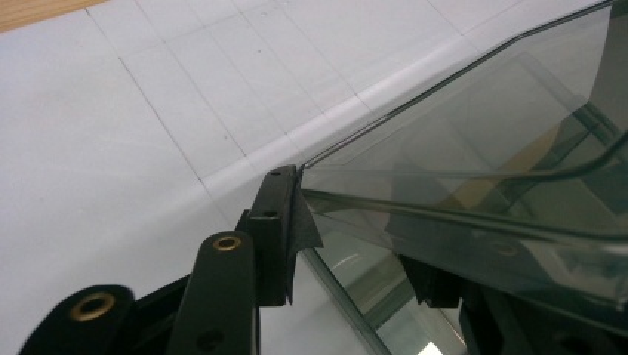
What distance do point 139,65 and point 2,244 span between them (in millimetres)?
124

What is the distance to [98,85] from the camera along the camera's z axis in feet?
0.652

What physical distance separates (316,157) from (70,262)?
14.1cm

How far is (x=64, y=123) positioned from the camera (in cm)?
18.6

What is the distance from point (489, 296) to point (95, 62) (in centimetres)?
24.5

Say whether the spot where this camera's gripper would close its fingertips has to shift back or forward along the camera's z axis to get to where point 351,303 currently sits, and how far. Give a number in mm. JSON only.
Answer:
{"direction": "forward", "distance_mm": 59}

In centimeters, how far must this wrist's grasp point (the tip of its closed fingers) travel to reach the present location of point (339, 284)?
8.0

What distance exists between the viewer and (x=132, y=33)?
0.217 meters

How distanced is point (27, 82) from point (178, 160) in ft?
0.342

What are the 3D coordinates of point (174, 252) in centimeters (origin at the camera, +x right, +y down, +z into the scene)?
(-7.4, 3.9, 16.9)

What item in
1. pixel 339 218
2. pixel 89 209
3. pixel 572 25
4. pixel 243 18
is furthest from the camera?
pixel 572 25

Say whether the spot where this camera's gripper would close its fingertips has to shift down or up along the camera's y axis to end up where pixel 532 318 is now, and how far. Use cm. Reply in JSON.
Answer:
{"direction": "down", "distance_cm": 1.8}

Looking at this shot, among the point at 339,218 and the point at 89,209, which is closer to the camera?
the point at 339,218

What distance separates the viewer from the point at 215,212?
181 mm

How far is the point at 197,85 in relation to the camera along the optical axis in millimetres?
210

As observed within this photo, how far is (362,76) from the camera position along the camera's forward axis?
235 mm

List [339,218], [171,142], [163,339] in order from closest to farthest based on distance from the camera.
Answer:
[163,339]
[339,218]
[171,142]

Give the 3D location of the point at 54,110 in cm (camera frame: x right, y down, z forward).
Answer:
(-15.4, -4.0, 18.8)

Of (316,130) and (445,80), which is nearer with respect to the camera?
(316,130)

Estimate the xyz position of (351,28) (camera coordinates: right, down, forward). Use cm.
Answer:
(2.9, -11.7, 25.1)

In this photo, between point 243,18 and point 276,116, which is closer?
point 276,116

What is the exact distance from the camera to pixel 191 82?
0.210m

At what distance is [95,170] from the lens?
17.9 cm

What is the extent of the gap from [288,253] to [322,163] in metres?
0.123

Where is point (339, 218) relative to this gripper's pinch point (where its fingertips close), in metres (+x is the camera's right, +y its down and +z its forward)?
(0.001, 0.009, 0.018)

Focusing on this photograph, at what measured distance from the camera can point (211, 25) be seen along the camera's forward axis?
23.0 centimetres

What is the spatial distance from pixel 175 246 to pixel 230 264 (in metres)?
0.120
